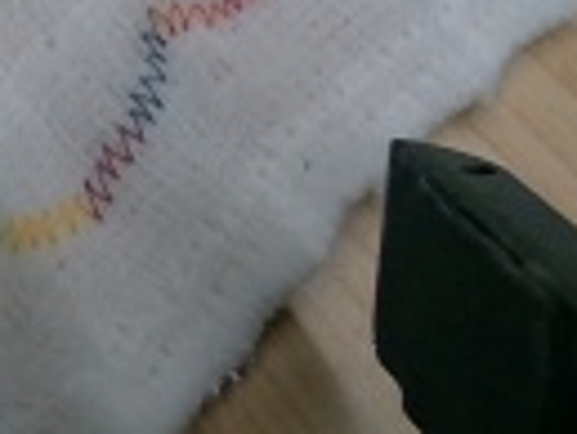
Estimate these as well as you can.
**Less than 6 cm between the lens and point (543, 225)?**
no

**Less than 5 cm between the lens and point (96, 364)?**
no

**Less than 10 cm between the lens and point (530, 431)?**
yes

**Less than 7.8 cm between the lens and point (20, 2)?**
no

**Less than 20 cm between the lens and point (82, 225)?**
yes

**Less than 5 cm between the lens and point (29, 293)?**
no

